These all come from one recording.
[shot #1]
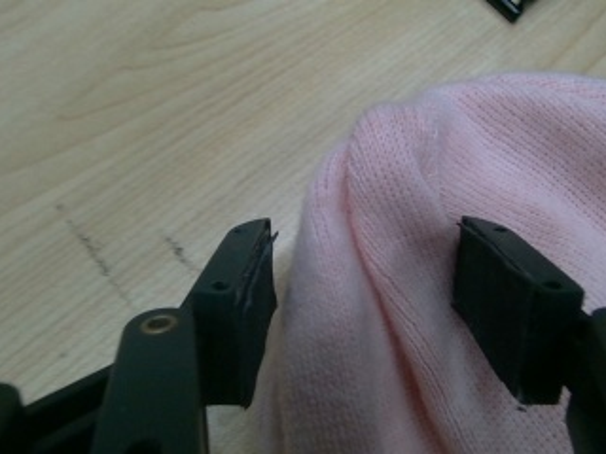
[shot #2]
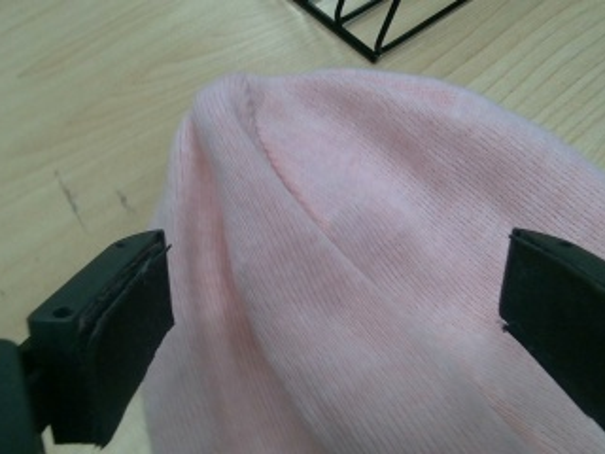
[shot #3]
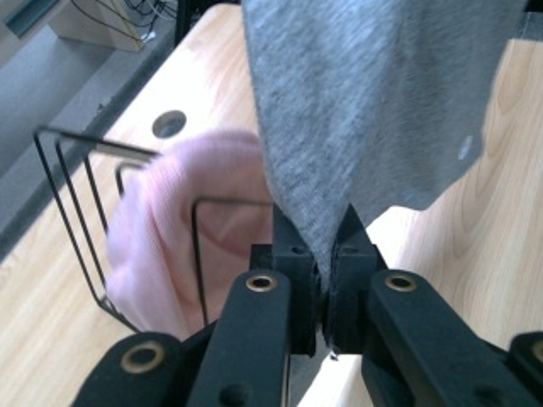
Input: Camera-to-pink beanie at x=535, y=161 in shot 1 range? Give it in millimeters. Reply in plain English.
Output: From the look of it, the pink beanie at x=535, y=161 in shot 1 is 117 millimeters from the camera.
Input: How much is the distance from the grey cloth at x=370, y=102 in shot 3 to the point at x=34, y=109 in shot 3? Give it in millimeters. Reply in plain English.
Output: Taking depth into account, the grey cloth at x=370, y=102 in shot 3 and the point at x=34, y=109 in shot 3 are 1841 millimeters apart.
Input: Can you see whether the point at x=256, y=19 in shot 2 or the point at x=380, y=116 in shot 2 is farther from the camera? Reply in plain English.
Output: Between the point at x=256, y=19 in shot 2 and the point at x=380, y=116 in shot 2, the more distant from the lens is the point at x=256, y=19 in shot 2.
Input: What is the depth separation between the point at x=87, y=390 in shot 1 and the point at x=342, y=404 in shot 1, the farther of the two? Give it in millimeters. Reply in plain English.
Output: Compared with the point at x=87, y=390 in shot 1, the point at x=342, y=404 in shot 1 is farther from the lens by 26 millimeters.
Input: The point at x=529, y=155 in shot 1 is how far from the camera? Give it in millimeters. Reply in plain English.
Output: The image puts the point at x=529, y=155 in shot 1 at a depth of 117 millimeters.
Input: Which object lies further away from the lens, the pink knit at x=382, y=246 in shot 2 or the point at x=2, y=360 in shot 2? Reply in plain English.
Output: Of the pink knit at x=382, y=246 in shot 2 and the point at x=2, y=360 in shot 2, the one with the larger depth is the pink knit at x=382, y=246 in shot 2.
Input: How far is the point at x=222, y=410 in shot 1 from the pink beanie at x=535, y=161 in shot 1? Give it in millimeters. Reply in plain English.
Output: The straight-line distance between the point at x=222, y=410 in shot 1 and the pink beanie at x=535, y=161 in shot 1 is 111 millimeters.
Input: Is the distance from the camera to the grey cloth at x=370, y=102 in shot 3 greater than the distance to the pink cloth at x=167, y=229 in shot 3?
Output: Nope
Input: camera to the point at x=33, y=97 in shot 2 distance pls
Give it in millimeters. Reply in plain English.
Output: Seen from the camera, the point at x=33, y=97 in shot 2 lies at a depth of 224 millimeters.
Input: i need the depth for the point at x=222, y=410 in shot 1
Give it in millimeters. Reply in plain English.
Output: The depth of the point at x=222, y=410 in shot 1 is 104 millimeters.
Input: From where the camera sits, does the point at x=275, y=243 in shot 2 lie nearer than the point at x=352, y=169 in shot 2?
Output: Yep
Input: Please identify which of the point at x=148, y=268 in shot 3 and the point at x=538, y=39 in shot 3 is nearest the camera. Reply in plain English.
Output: From the camera's viewpoint, the closer of the point at x=148, y=268 in shot 3 and the point at x=538, y=39 in shot 3 is the point at x=148, y=268 in shot 3.
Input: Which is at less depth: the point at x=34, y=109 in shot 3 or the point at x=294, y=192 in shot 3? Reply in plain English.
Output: Between the point at x=34, y=109 in shot 3 and the point at x=294, y=192 in shot 3, the lens is nearest to the point at x=294, y=192 in shot 3.
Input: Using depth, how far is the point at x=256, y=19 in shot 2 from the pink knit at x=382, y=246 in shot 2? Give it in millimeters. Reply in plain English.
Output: Measured point to point, the point at x=256, y=19 in shot 2 and the pink knit at x=382, y=246 in shot 2 are 159 millimeters apart.
